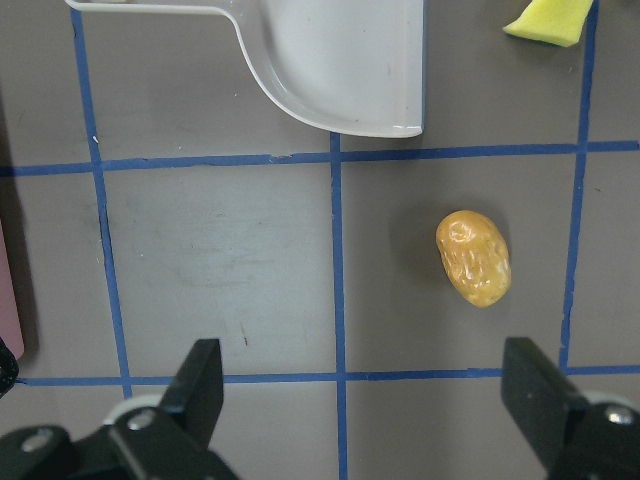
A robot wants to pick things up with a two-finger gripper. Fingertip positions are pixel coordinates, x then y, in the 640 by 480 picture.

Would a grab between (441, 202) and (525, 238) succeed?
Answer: No

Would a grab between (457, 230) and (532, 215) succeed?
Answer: No

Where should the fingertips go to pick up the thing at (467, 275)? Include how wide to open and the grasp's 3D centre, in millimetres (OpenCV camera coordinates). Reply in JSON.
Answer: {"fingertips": [[432, 267], [512, 244]], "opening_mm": 80, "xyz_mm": [141, 18, 459]}

